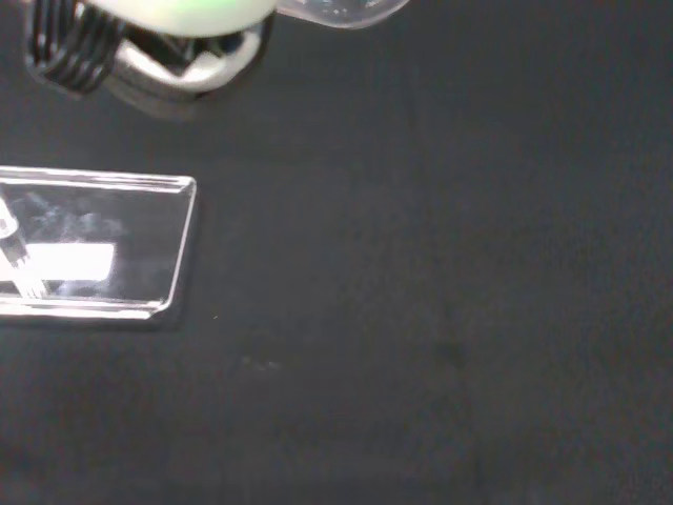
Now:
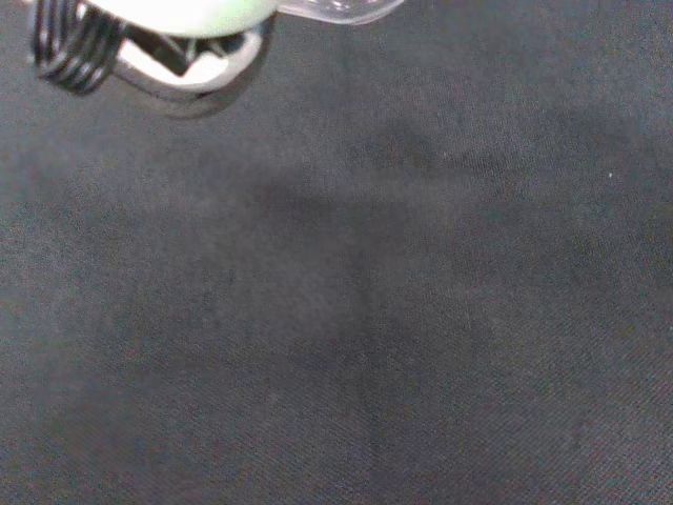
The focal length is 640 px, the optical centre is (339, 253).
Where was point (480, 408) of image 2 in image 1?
[507, 367]
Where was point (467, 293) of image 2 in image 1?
[499, 320]
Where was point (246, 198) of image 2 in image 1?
[392, 273]
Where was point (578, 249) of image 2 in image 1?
[547, 303]
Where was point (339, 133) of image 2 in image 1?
[432, 242]
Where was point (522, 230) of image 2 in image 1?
[521, 293]
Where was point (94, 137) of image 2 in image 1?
[313, 239]
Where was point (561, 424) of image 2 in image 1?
[541, 375]
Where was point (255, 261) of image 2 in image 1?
[401, 302]
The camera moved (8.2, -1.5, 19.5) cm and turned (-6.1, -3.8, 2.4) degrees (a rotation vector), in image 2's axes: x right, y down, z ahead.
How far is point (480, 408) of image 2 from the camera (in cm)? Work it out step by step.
In image 1: (507, 367)
Lens distortion: small
Corrected for the turn = (507, 367) rotated by (6.1, 3.8, -2.4) degrees = (554, 291)
Disparity in y = 291 - 408 = -117 px
Pixels from centre = 291 - 253 = 38 px
Depth = (focal length * move down - pixels from centre * move ahead) / disparity = (640 * (-1.5) - 38 * 19.5) / (-117) = (-960 - 741) / (-117) = -1701 / (-117) = 14.5 cm
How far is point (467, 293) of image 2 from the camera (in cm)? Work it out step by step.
In image 1: (499, 320)
Lens distortion: small
Corrected for the turn = (499, 320) rotated by (6.1, 3.8, -2.4) degrees = (545, 244)
Disparity in x = 545 - 467 = 78 px
Pixels from centre = 545 - 339 = 206 px
Depth = (focal length * move right - pixels from centre * move ahead) / disparity = (640 * 8.2 - 206 * 19.5) / 78 = (5248 - 4017) / 78 = 1231 / 78 = 15.8 cm
